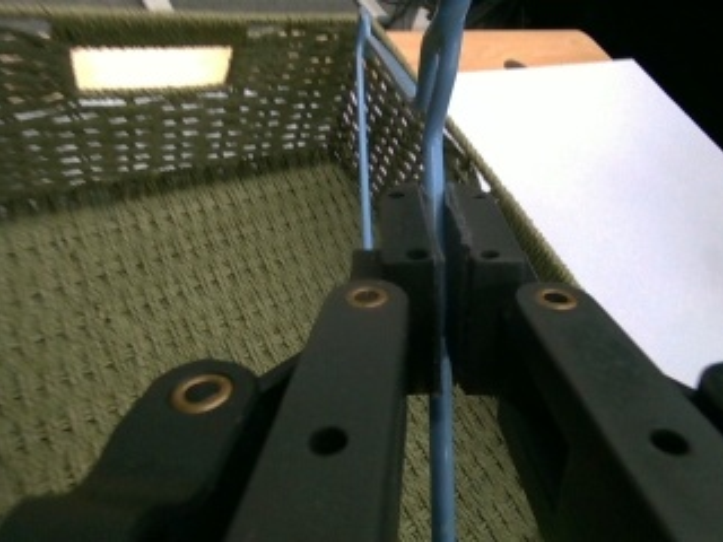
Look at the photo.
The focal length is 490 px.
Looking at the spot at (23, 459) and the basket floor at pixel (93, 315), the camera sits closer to the spot at (23, 459).
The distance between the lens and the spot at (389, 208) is 11.2 centimetres.
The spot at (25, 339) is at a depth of 25.8 centimetres.
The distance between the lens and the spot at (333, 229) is 35.6 centimetres.
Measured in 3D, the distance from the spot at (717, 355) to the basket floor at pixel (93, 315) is 49.1 centimetres.
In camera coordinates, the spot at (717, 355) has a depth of 41.8 centimetres.
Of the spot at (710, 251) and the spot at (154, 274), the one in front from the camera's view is the spot at (154, 274).
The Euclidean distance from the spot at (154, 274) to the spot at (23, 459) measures 10.9 centimetres.
